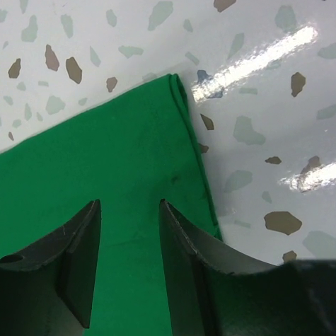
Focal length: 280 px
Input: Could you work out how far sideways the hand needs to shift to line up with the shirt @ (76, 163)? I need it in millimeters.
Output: That's 44 mm left.
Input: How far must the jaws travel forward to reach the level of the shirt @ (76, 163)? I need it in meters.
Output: Something like 0.072 m.
